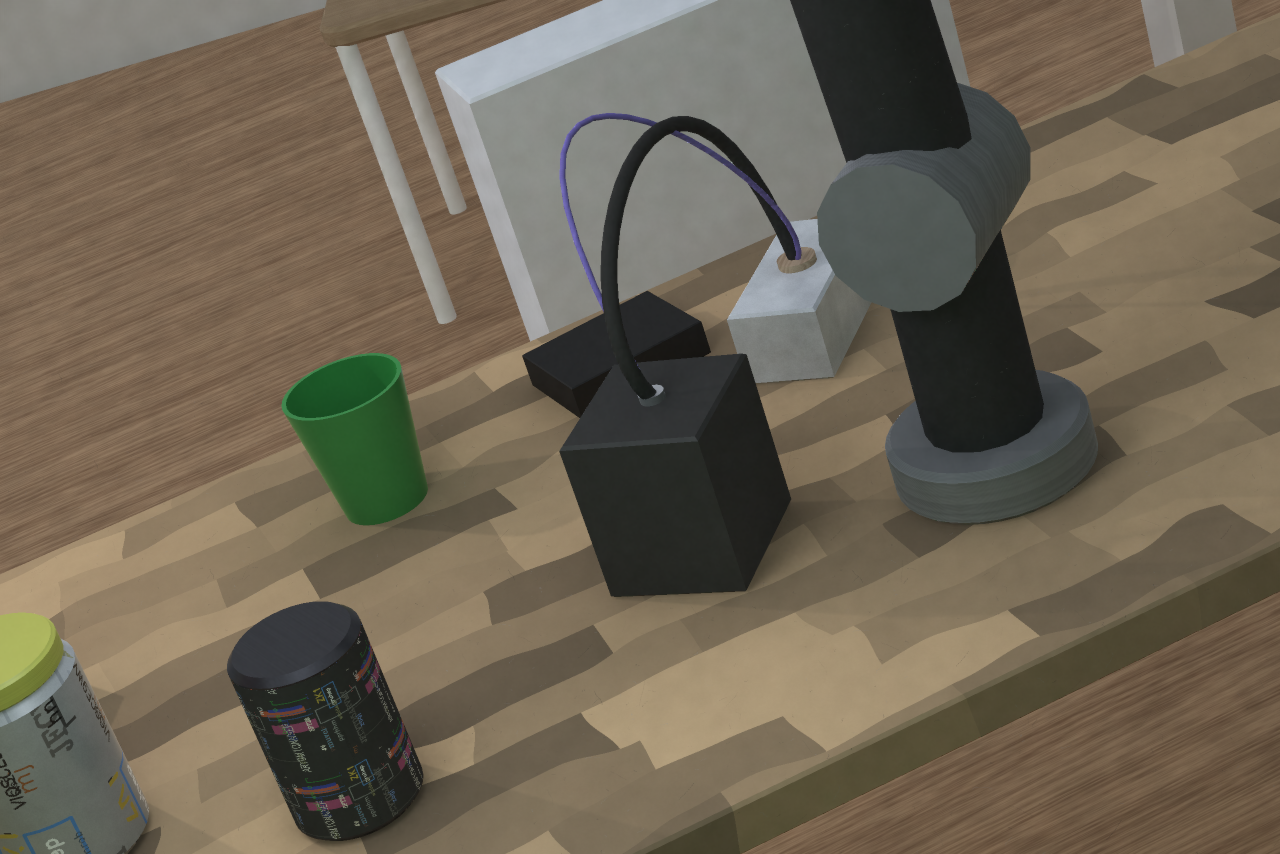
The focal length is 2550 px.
Find the depth of the box at pixel (591, 355). A rough figure will do. 1.7 metres
What's the camera's distance to the cup at pixel (360, 435)? A rough figure will do. 1.6 metres
Camera distance of the surface at (1059, 31)? A rough figure will do. 3.9 metres
How far is the can at pixel (326, 720) from the box at pixel (591, 355)? A rough figure will do. 0.5 metres
If I'm looking through this camera, how far away is the can at pixel (326, 720)? A rough figure will do. 1.3 metres
